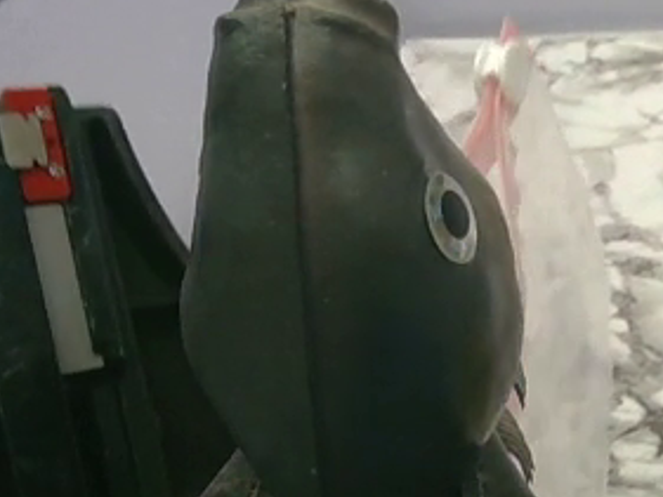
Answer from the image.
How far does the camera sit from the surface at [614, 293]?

Roughly 56.7 cm.

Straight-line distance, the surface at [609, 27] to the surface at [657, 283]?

Roughly 27.2 cm.

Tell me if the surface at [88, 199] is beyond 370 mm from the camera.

Nope.

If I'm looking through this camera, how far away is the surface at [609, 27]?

Roughly 74.2 cm.

